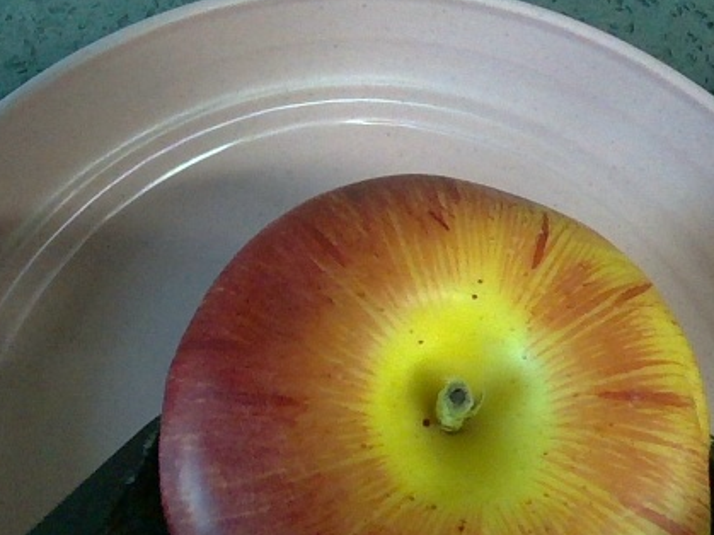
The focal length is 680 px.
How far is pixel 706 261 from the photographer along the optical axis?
0.463 ft

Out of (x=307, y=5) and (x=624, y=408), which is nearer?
(x=624, y=408)

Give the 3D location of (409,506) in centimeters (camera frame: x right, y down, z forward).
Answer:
(0.5, 2.5, 6.9)

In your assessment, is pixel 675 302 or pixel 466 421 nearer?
pixel 466 421

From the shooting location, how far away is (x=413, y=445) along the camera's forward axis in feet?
0.237

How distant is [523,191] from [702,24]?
0.081 metres

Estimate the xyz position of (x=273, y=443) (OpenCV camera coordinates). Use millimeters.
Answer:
(-9, 18, 70)

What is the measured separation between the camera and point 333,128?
151mm

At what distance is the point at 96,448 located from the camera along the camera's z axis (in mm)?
130

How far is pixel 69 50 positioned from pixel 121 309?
0.073m

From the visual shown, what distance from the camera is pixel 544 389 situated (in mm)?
76

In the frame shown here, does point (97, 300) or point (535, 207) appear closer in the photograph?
point (535, 207)

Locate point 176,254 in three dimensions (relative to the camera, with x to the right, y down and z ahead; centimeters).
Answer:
(-3.8, -0.3, 14.2)

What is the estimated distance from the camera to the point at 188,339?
0.262 feet

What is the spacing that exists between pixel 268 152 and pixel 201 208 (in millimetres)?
19

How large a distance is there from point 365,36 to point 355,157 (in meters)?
0.026

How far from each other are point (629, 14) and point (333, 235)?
5.61 inches

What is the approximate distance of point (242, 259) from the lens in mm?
83

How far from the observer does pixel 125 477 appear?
0.079m

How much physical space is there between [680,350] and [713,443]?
1.7 centimetres

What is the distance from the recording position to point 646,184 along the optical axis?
0.145 metres
